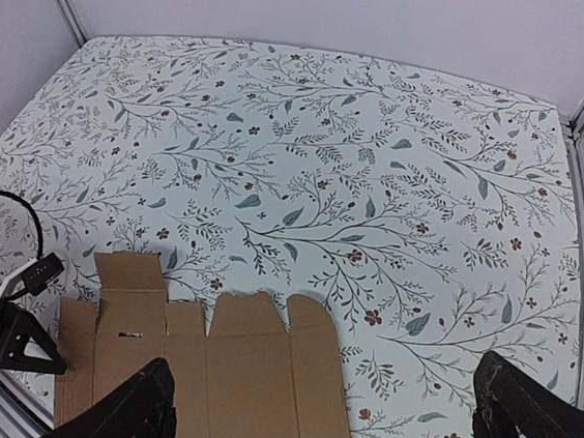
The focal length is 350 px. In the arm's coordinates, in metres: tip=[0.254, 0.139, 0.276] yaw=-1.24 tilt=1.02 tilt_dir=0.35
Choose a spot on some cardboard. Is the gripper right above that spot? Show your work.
Cardboard: pixel (259, 385)
Where the gripper would land: (332, 396)
Error right in the image: about -0.074 m
Error up in the image: about 0.012 m
Image right, in the arm's axes = (cos(yaw), sin(yaw)) = (cos(-1.24), sin(-1.24)) = (0.325, -0.946)
Image up, in the arm's axes = (-sin(yaw), cos(yaw)) = (0.946, 0.325)
Move = error right * image right + error up * image up = -0.074 * (0.325, -0.946) + 0.012 * (0.946, 0.325) = (-0.013, 0.074) m
New position = tip + move = (0.254, 0.139) + (-0.013, 0.074) = (0.241, 0.213) m
Distance to move = sqrt((-0.013)^2 + 0.074^2) = 0.075 m
Lined up (within 0.02 m)? 0.075 >= 0.02, so no
